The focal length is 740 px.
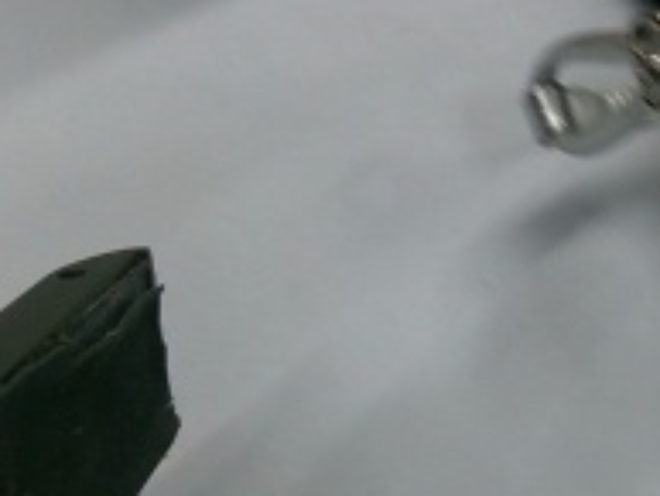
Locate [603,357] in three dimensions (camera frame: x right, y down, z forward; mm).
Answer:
(55, 22, 144)

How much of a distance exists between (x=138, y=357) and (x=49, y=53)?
0.352 feet

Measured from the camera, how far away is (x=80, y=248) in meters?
0.15

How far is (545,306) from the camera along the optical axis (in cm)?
14.9

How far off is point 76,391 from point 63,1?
0.13 m

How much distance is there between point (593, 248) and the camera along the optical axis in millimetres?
158

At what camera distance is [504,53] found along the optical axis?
7.42 inches

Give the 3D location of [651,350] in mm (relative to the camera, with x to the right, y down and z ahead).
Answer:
(66, 21, 145)

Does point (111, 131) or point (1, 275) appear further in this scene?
point (111, 131)

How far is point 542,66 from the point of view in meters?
0.19

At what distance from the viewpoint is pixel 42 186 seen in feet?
0.51

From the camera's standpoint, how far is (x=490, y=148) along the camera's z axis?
0.17 m

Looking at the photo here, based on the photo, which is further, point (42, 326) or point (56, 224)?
point (56, 224)

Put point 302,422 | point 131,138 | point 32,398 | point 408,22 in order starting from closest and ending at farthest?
point 32,398
point 302,422
point 131,138
point 408,22

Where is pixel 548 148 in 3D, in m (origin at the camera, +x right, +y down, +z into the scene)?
(0.052, -0.023, 0.172)

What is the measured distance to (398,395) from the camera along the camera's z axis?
137 millimetres

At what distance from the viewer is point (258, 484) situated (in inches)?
5.00

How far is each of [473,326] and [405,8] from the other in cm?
9.1

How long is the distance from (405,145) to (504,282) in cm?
4.0

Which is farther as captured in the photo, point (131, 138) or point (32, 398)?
point (131, 138)

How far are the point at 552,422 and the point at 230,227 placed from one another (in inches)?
2.94

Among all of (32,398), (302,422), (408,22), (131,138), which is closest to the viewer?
(32,398)
